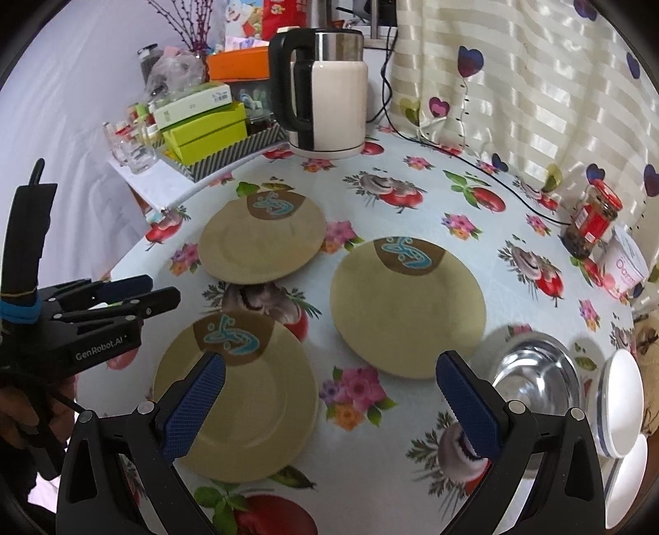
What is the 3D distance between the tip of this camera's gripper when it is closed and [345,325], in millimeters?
76

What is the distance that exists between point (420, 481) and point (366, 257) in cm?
20.9

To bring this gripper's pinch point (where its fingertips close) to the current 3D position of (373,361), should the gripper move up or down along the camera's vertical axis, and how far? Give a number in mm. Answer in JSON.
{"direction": "down", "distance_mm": 26}

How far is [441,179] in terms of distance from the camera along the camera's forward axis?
0.37 m

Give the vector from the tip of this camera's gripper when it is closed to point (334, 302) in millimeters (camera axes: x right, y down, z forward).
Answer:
(4, -17, 86)

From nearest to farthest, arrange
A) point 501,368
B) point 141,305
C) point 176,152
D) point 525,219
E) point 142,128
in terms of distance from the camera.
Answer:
point 141,305 < point 501,368 < point 525,219 < point 176,152 < point 142,128

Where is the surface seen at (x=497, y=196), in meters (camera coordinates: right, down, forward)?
(0.295, -0.147, 0.354)

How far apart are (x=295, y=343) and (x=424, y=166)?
377 mm

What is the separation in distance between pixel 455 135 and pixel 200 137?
19.66 inches

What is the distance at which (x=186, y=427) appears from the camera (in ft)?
0.22

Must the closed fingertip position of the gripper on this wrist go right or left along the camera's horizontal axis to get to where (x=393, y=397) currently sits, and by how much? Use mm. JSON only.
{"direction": "right", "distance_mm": 51}

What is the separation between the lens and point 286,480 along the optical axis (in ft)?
0.47

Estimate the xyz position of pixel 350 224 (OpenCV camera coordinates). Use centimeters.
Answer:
(2.6, -6.7, 29.9)

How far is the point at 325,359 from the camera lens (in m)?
0.20

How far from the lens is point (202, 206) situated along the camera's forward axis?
1.102ft

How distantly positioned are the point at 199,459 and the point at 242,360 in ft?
0.32

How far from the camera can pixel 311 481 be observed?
0.474 ft

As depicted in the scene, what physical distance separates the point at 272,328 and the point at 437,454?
173mm

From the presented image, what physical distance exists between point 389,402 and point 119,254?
1.20 metres

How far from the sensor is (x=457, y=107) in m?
0.36

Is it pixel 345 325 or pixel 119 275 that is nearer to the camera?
pixel 345 325

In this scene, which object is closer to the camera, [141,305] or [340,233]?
[141,305]

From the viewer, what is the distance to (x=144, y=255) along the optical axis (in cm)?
28.5

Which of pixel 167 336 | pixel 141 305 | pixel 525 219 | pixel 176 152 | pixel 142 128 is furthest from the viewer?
pixel 142 128

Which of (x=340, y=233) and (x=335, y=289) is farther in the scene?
(x=340, y=233)

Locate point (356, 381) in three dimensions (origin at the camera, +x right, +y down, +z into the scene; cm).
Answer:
(2.2, 8.2, 19.3)

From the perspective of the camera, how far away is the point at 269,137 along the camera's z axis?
446mm
